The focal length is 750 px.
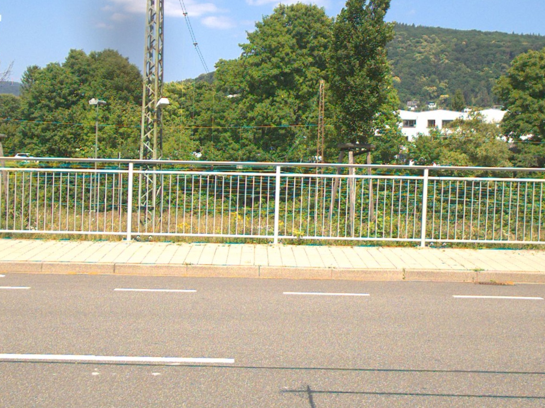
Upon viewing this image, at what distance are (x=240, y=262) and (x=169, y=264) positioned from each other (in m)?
0.97

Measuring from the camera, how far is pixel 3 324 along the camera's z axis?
6318 millimetres

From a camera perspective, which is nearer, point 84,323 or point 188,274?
point 84,323

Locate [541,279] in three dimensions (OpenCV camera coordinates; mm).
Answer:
(3495, 934, 9772)

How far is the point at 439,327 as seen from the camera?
21.9ft

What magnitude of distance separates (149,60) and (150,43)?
59 cm

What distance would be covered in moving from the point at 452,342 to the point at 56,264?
615cm

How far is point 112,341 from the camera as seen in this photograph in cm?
580

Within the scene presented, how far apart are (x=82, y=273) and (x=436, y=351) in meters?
5.20

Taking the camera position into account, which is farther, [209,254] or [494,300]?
[209,254]

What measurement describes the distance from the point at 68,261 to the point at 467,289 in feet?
17.4

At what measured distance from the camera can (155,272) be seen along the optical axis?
9.77 meters

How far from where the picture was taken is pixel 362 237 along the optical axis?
13.3m

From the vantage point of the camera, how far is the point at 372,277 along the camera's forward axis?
9.72 meters

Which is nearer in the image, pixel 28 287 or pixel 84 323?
pixel 84 323

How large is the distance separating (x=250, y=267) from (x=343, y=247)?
1892 millimetres

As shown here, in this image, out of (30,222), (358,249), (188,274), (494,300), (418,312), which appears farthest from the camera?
(30,222)

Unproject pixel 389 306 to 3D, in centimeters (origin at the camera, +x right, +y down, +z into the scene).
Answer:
(119, 99, 765)

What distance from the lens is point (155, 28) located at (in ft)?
87.6

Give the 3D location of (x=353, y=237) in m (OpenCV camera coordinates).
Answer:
(1.39, 0.56, 12.86)

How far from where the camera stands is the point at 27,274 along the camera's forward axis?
9.29 meters

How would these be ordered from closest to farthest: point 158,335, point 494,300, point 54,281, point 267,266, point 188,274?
point 158,335
point 494,300
point 54,281
point 188,274
point 267,266

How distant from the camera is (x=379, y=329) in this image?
21.0 ft
